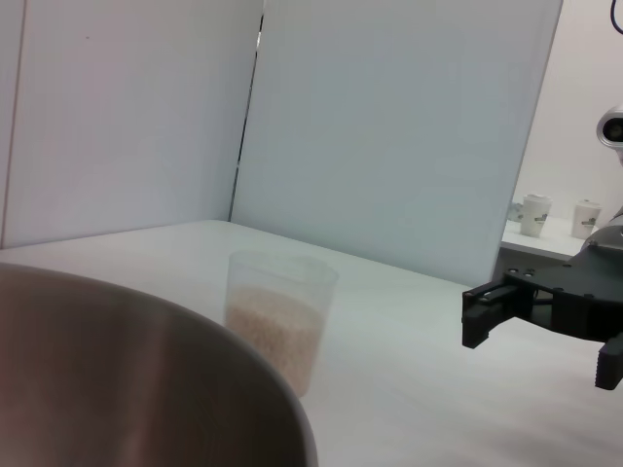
How far is pixel (606, 79) from me, looking through this camera (cm)? Tell me briefly.
It's about 219.5 centimetres away.
How far is pixel (377, 430) from me, looking through this camera (cm)? Tell me briefly.
It's about 34.6 centimetres away.
How far is pixel (604, 163) from me, looking through this camera (cm)? Tell me briefly.
It's about 222.6 centimetres away.
How far is pixel (497, 57) from me, looking through this camera (cm)? Tell me briefly.
It's about 72.5 centimetres away.
How far is pixel (120, 406) from me, looking through this camera (cm)? Tell me briefly.
It's about 29.4 centimetres away.
